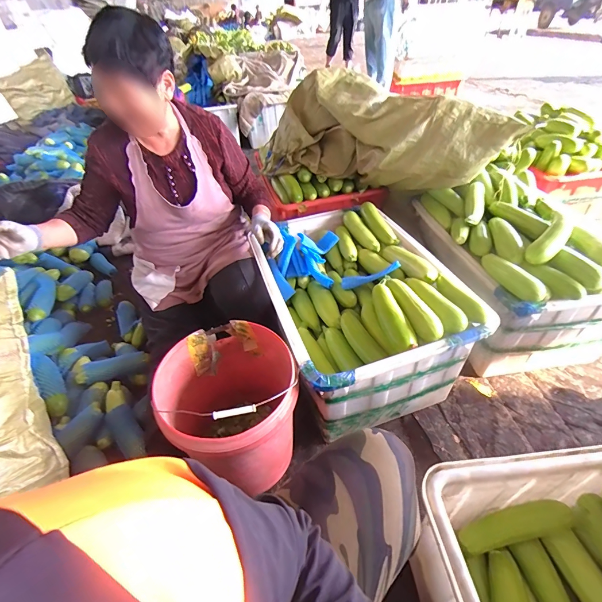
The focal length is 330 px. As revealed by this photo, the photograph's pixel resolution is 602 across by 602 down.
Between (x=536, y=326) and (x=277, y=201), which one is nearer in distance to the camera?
(x=536, y=326)

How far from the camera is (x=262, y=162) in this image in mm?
1584

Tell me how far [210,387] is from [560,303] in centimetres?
91.7

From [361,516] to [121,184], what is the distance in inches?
39.90

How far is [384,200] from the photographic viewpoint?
1360mm

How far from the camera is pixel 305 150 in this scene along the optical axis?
128.6 cm

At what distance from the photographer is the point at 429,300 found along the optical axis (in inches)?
33.32

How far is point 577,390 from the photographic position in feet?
3.303

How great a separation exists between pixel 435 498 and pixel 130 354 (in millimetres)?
958

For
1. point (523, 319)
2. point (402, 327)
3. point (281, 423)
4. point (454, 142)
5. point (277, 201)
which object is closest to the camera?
point (281, 423)

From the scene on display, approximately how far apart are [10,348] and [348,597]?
0.732 meters

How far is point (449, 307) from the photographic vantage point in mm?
818

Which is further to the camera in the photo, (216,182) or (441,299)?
(216,182)

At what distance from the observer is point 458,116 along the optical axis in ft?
3.320

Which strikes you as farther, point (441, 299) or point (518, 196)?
point (518, 196)

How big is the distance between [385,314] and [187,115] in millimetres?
781

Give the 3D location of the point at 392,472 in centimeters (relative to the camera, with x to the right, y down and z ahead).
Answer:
(13.5, 25.4, 49.4)

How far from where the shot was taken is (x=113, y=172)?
0.934 m

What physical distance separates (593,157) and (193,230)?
63.69 inches

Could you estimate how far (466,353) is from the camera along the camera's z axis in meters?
0.855

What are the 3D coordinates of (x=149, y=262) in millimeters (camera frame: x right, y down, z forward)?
(-498, -125, 1092)

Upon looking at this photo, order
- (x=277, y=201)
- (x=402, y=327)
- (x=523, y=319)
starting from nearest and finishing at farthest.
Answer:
1. (x=402, y=327)
2. (x=523, y=319)
3. (x=277, y=201)

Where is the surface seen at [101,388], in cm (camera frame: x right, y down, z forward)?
(-60.0, 26.3, 100.0)
